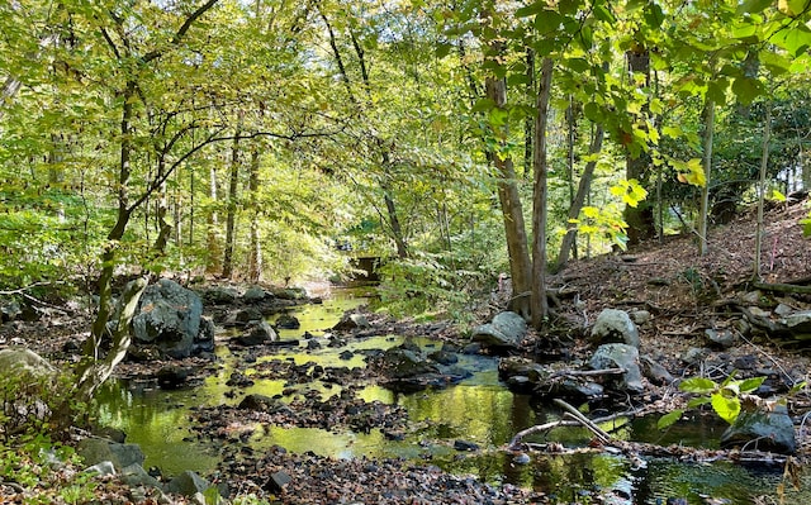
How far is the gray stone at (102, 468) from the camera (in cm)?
395.3
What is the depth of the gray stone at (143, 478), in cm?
404.3
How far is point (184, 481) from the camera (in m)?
4.266
